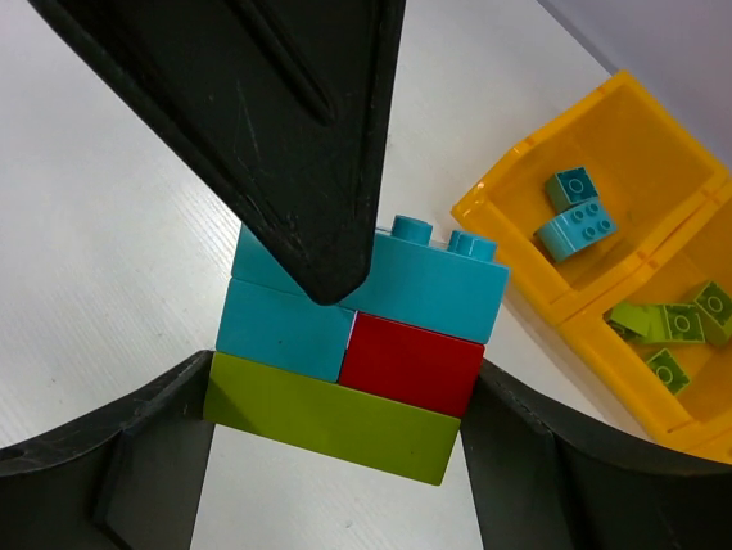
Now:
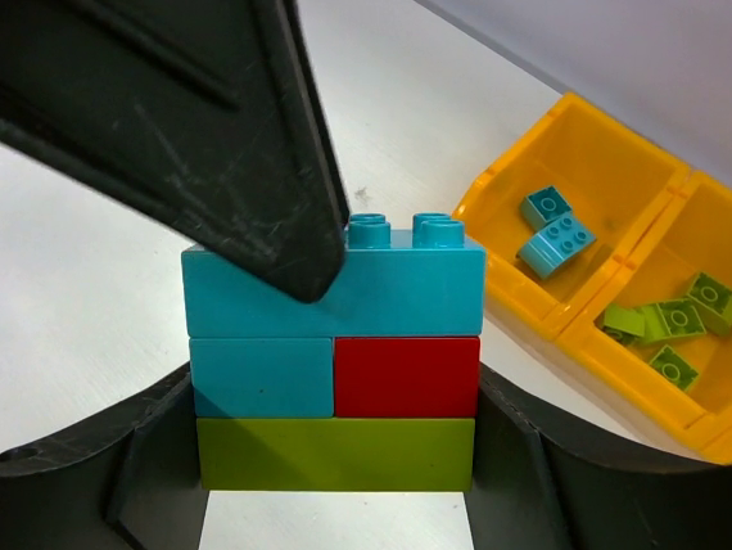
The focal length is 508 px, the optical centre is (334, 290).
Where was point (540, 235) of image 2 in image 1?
[563, 217]
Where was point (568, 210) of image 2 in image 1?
[594, 195]
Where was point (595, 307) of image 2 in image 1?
[607, 301]
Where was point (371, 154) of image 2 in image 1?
[402, 100]
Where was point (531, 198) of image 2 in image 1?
[559, 176]
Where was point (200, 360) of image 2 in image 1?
moved
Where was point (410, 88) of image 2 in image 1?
[453, 34]
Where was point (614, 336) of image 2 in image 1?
[617, 330]
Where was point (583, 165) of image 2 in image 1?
[619, 151]
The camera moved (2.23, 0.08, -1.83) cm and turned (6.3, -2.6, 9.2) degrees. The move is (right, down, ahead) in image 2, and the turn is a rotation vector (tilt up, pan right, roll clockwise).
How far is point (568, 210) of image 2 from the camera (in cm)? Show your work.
Match in image 1: (594, 195)
Lens distortion: small
Without the rotation = (594, 195) rotated by (-6.3, 2.6, -9.2) degrees = (604, 208)
Shift in x = 604 - 568 = 36 px
Pixels from centre = 604 - 334 = 270 px
Depth = (focal length * move right - pixels from centre * move ahead) / shift = (508 * 2.23 - 270 * (-1.83)) / 36 = (1132.84 - (-494.1)) / 36 = 1626.94 / 36 = 45.2 cm
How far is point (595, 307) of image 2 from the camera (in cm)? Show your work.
Match in image 1: (607, 301)
Lens distortion: small
Without the rotation = (607, 301) rotated by (-6.3, 2.6, -9.2) degrees = (641, 311)
Shift in x = 641 - 595 = 46 px
Pixels from centre = 641 - 334 = 307 px
Depth = (focal length * move right - pixels from centre * move ahead) / shift = (508 * 2.23 - 307 * (-1.83)) / 46 = (1132.84 - (-561.81)) / 46 = 1694.65 / 46 = 36.8 cm
